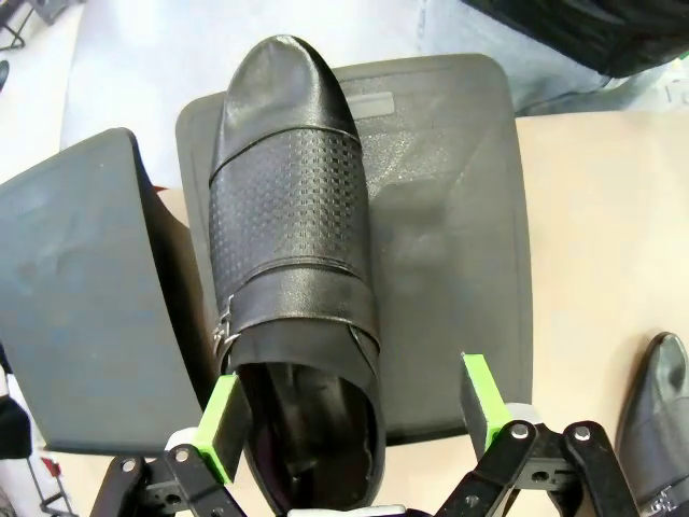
- How far into the scene is pixel 247,335, counting from the camera in centimeters? Answer in a sentence.
- That's 15.1 cm.
- How far into the scene is the black stand at pixel 452,236, counting from the camera in centimeters? Answer in a sentence.
- That's 23.0 cm.
- How far into the scene is pixel 355,303, counting from the camera in centimeters? Answer in a sentence.
- That's 15.9 cm.
- How far into the scene is pixel 395,282, counting from the camera in centimeters? Answer in a sentence.
- That's 23.7 cm.
- How far into the scene is pixel 92,261, counting from the camera in centimeters? Answer in a sentence.
- That's 24.1 cm.
